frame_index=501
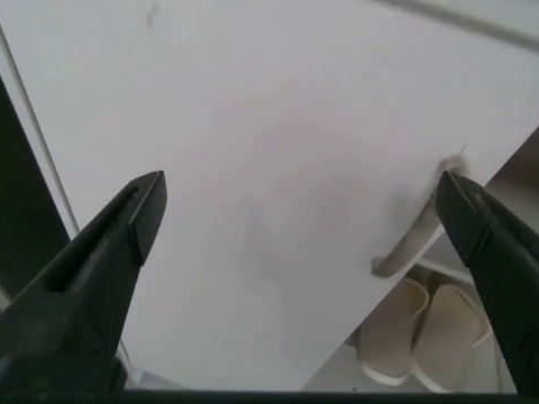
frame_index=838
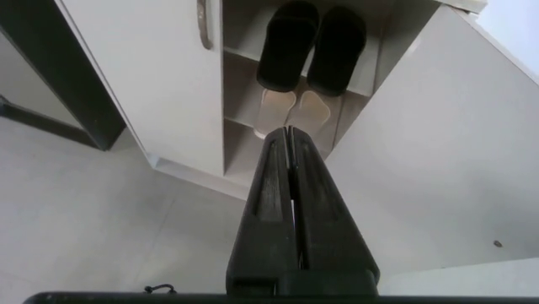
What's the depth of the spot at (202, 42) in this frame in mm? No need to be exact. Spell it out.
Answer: Four hundred fifty millimetres.
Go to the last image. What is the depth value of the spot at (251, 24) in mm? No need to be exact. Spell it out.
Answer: Five hundred nine millimetres.
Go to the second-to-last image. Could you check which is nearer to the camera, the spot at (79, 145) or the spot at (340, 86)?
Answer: The spot at (340, 86).
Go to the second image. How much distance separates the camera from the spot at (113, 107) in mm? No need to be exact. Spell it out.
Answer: Nine hundred twenty-six millimetres.
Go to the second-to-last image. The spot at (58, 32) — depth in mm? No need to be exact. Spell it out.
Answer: Two hundred eighty millimetres.
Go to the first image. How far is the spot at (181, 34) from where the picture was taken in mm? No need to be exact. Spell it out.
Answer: Two hundred fifty-one millimetres.
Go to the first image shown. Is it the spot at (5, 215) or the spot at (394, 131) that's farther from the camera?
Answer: The spot at (5, 215).
